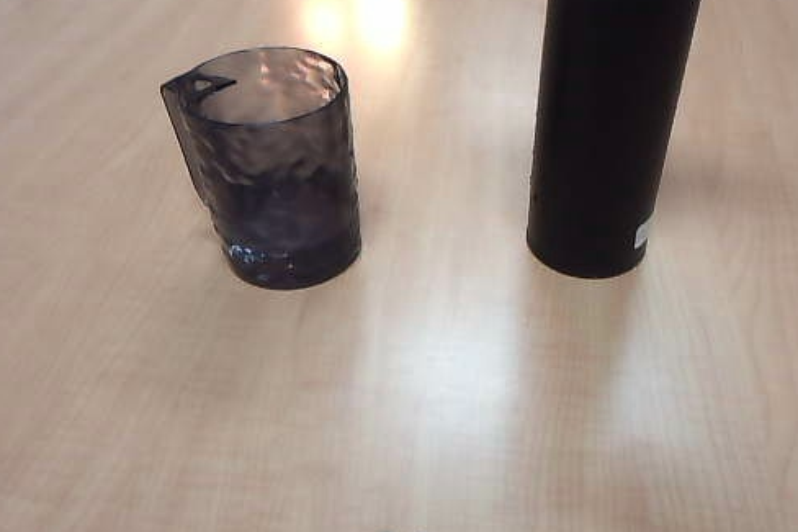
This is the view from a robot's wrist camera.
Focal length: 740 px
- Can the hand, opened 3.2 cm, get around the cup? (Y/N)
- N.
